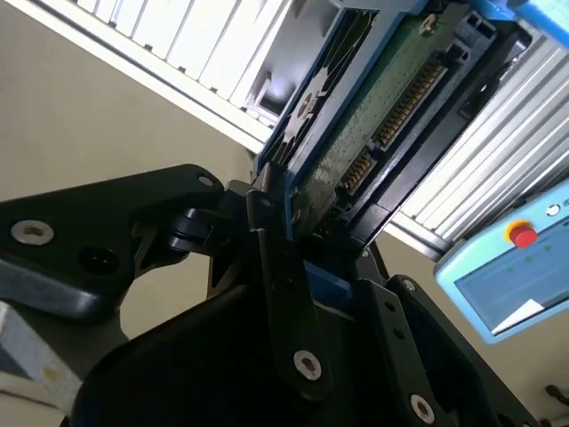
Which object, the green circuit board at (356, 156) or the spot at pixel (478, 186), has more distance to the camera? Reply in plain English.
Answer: That's the spot at pixel (478, 186).
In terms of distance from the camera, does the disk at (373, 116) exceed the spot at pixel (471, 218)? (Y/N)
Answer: N.
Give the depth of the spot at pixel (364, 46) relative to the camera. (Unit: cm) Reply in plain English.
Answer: 12.2 centimetres from the camera.
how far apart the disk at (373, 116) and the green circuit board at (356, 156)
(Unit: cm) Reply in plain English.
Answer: About 1.3 centimetres, straight-line.
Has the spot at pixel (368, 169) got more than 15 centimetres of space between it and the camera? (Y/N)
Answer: N.
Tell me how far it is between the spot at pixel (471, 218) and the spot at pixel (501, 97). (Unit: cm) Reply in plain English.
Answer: approx 16.8 centimetres
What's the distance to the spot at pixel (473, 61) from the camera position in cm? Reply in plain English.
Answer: Somewhere near 8.8 centimetres.
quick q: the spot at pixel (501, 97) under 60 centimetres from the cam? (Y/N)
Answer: Y.
